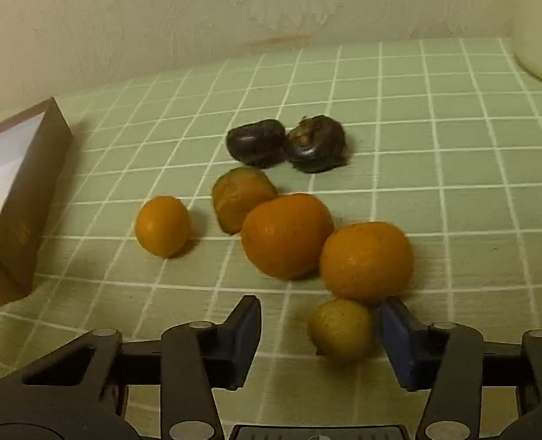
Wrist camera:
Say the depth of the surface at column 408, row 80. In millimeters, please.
321 mm
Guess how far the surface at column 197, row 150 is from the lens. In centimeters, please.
31.8 cm
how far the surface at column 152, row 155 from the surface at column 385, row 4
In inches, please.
10.2 in
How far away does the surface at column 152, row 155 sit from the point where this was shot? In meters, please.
0.331 m
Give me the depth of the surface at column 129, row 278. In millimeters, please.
241 mm
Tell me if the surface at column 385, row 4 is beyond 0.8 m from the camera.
no
